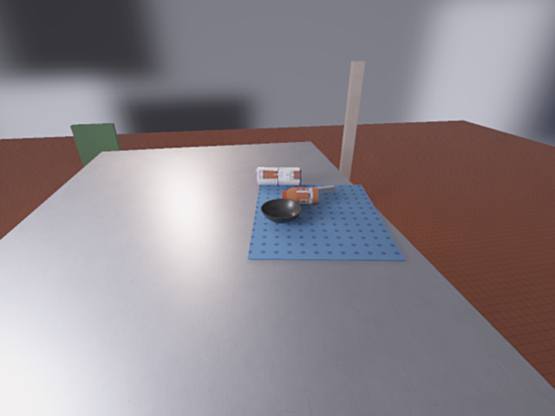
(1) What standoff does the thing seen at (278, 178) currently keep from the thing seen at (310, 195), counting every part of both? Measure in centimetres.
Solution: 7.4
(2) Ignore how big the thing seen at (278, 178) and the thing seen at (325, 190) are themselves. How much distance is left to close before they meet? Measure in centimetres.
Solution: 4.6
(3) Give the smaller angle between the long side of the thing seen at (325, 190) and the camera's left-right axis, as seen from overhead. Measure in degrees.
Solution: 15
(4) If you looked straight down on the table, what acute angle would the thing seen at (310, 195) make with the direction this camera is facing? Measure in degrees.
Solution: 90
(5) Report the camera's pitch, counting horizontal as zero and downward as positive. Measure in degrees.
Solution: 29
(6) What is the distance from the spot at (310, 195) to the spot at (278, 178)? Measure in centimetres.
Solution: 14.2
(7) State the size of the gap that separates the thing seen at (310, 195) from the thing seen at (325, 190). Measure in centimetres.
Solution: 3.3
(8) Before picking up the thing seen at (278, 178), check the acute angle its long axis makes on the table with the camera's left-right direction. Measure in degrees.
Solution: 1
